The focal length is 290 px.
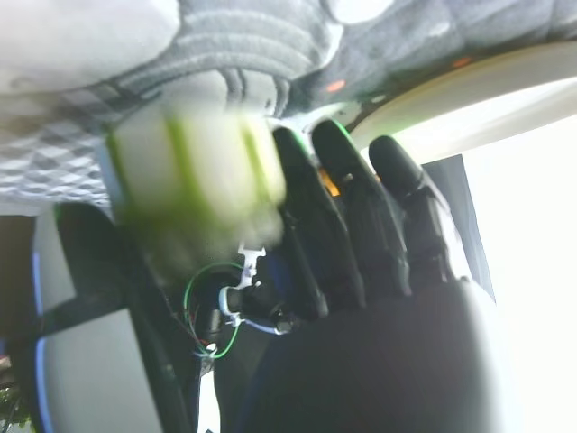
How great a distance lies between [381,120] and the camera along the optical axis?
162 millimetres
